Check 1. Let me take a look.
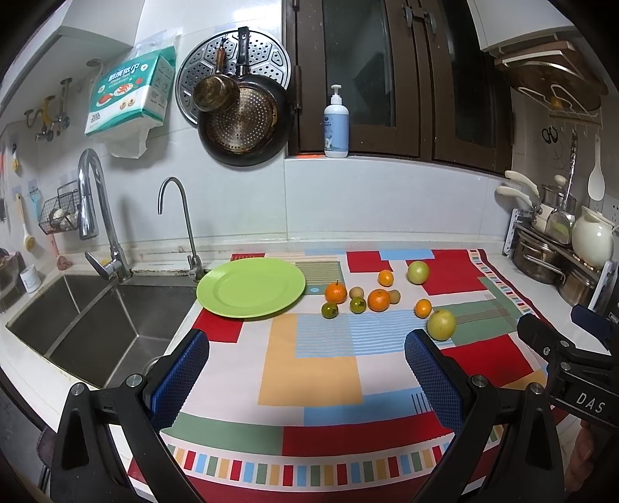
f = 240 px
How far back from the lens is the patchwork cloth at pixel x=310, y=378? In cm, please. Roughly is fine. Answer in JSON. {"estimate_cm": 28}
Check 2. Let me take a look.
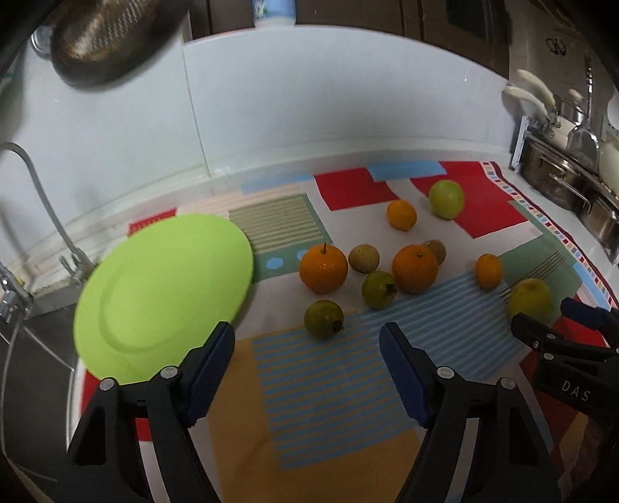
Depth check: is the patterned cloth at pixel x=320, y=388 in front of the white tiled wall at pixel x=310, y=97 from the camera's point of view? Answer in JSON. {"estimate": true}
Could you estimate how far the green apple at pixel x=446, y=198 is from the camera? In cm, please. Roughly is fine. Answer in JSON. {"estimate_cm": 25}
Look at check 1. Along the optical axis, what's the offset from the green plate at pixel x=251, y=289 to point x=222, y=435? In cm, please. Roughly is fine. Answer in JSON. {"estimate_cm": -27}
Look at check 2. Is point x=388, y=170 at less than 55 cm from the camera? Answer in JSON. {"estimate": true}
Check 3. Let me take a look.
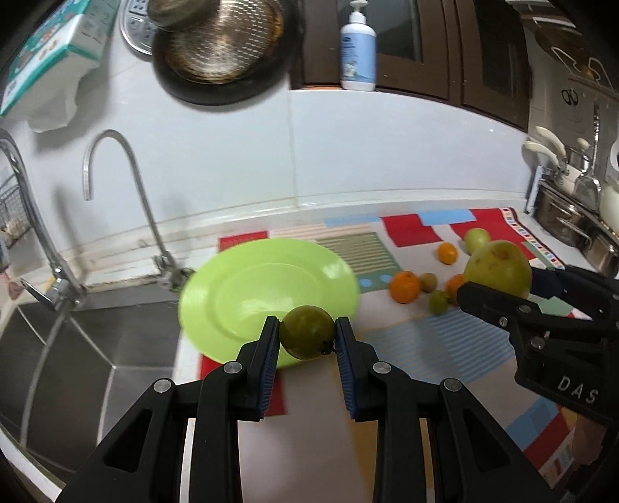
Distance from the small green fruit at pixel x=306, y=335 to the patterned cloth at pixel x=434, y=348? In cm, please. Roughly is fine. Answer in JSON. {"estimate_cm": 19}
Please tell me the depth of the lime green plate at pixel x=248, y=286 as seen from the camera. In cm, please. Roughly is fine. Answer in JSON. {"estimate_cm": 31}
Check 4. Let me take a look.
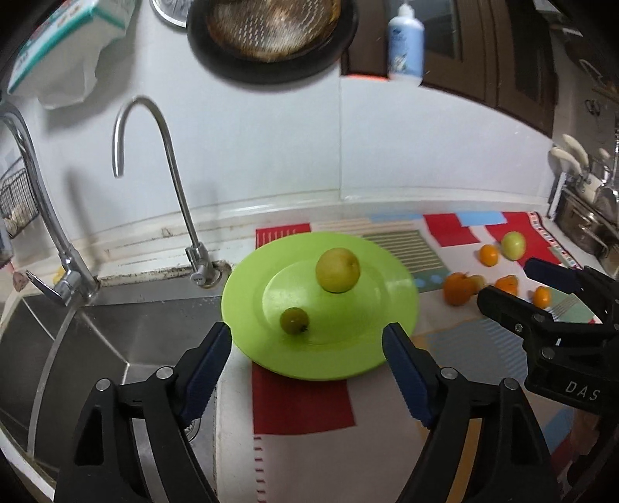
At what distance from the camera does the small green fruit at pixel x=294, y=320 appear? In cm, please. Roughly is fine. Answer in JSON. {"estimate_cm": 22}
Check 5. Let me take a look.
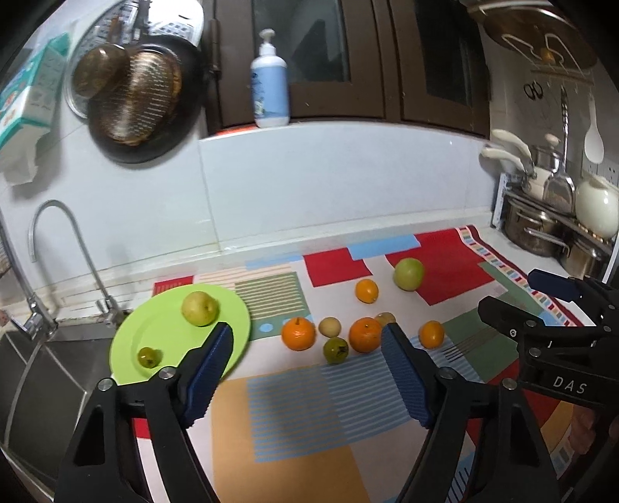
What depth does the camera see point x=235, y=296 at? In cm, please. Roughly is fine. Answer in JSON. {"estimate_cm": 34}
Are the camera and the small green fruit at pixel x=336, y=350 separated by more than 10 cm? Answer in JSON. {"estimate": true}
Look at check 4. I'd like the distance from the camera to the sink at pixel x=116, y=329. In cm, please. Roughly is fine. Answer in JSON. {"estimate_cm": 26}
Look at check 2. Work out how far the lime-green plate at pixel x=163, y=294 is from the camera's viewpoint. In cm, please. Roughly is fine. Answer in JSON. {"estimate_cm": 20}
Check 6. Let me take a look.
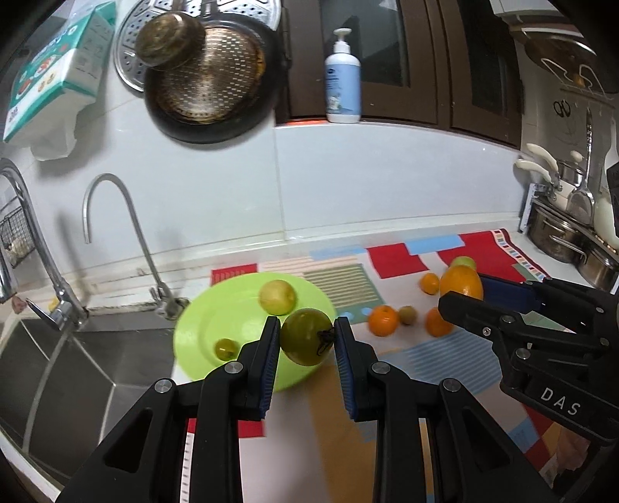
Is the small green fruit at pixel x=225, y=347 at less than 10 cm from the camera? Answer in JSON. {"estimate": false}
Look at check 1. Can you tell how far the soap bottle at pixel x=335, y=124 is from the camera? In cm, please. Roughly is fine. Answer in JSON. {"estimate_cm": 48}
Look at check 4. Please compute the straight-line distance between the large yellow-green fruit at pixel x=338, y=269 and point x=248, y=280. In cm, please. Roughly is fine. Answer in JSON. {"estimate_cm": 11}
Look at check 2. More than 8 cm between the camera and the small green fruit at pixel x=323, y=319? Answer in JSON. {"estimate": true}
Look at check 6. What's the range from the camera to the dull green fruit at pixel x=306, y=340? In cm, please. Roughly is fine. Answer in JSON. {"estimate_cm": 11}
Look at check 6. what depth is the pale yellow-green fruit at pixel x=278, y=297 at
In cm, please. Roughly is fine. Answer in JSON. {"estimate_cm": 31}
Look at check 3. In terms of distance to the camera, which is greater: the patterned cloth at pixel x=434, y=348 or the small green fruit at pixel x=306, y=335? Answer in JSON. {"estimate": "patterned cloth"}
